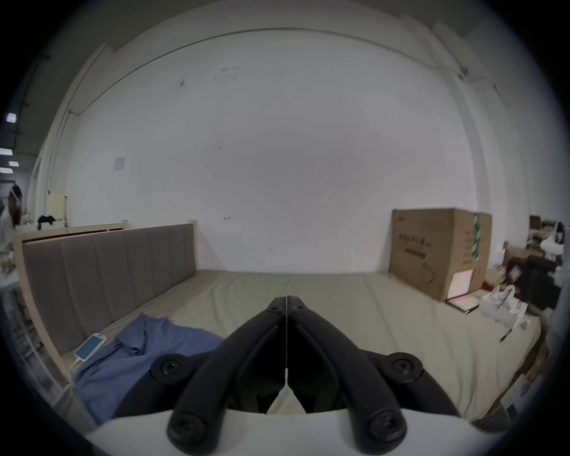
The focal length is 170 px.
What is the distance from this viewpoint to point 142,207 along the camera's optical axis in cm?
118.2

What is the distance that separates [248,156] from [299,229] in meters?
0.65

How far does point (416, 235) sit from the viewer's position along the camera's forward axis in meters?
0.87

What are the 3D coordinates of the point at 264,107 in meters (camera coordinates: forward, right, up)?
(1.114, -0.164, 0.964)

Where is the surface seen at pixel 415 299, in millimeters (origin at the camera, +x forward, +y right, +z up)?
(659, 683, -371)

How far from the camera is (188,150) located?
1.14 m

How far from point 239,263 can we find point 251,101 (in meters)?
1.31

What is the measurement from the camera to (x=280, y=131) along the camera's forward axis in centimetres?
112.9

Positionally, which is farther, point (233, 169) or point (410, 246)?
point (233, 169)

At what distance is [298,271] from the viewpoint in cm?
120.0

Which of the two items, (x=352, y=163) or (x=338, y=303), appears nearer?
(x=338, y=303)

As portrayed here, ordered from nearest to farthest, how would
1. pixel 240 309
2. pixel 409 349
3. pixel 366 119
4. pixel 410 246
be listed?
pixel 409 349, pixel 240 309, pixel 410 246, pixel 366 119

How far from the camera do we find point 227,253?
3.932ft

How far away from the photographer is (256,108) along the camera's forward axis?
3.656 ft

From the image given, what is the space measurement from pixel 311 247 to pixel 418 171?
3.842 ft

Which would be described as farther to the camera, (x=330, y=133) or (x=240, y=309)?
(x=330, y=133)

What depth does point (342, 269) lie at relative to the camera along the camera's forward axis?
1196 mm

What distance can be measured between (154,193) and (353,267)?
177.3cm

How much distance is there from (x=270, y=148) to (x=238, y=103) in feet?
1.74

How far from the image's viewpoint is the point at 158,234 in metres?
0.74

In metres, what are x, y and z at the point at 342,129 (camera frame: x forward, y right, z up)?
(1.122, 0.442, 0.770)

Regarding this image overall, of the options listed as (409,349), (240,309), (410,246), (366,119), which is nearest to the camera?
(409,349)

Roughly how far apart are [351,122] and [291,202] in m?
0.83
